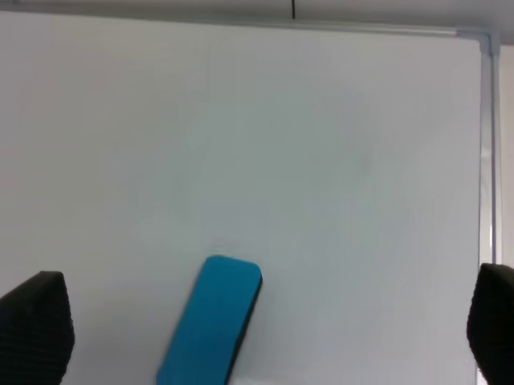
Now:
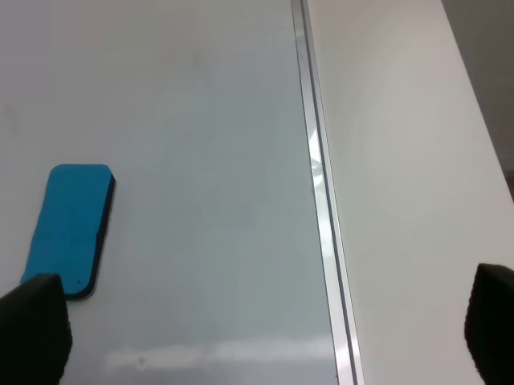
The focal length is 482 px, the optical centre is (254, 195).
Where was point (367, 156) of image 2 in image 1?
out of view
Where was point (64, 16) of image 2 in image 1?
[243, 99]
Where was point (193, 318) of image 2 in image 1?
out of view
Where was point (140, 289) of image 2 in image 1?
out of view
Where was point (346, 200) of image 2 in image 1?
hidden
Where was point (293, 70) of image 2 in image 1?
[472, 194]
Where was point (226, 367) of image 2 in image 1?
out of view
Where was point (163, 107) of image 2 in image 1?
[321, 209]
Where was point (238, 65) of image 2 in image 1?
[408, 176]
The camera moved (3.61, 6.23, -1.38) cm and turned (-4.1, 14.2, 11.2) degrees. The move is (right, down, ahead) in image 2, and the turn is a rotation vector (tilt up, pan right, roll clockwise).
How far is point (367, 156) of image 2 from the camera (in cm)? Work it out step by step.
Match in image 1: out of view, so can't triangulate
Depth ≈ 43.2 cm
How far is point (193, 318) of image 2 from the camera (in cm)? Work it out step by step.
Match in image 1: out of view, so can't triangulate
Depth ≈ 35.7 cm
